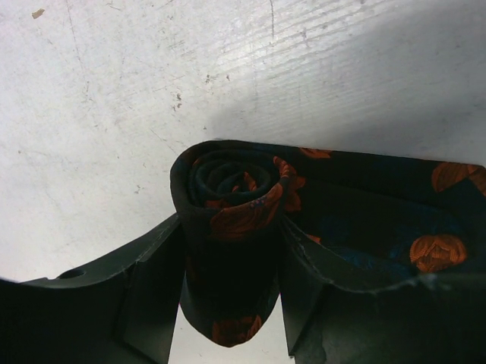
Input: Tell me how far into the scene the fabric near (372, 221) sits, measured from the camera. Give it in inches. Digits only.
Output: 5.9
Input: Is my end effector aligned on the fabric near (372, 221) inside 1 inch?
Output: No.
